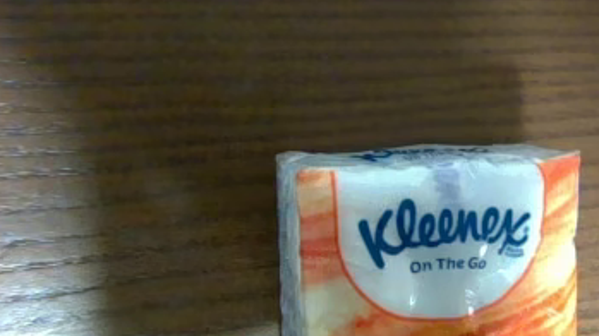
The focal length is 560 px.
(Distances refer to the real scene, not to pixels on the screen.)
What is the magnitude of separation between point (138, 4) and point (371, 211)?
5.9cm

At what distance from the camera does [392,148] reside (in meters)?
0.12

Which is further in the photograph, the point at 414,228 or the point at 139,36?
the point at 139,36

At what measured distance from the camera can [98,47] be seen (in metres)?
0.11

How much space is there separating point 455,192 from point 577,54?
6.1cm

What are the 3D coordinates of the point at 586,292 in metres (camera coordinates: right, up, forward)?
(0.068, -0.030, 0.123)

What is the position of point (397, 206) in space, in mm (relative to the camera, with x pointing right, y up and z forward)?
(15, -6, 82)

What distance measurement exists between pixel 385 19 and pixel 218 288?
6.3 centimetres

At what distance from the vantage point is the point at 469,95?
0.12 metres

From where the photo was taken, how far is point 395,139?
115 mm

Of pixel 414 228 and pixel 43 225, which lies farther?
pixel 43 225

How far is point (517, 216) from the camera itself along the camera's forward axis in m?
0.09

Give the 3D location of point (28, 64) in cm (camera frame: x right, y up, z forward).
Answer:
(-4.6, 1.8, 10.5)

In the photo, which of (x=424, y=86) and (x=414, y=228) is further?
(x=424, y=86)

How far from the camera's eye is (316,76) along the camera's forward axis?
11.2cm

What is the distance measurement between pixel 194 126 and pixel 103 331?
0.04 m

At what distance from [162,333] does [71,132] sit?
0.134 ft

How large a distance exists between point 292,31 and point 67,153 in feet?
0.15

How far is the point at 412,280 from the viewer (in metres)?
0.08

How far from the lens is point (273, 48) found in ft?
0.36

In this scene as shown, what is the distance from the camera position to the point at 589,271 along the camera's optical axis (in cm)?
12.3
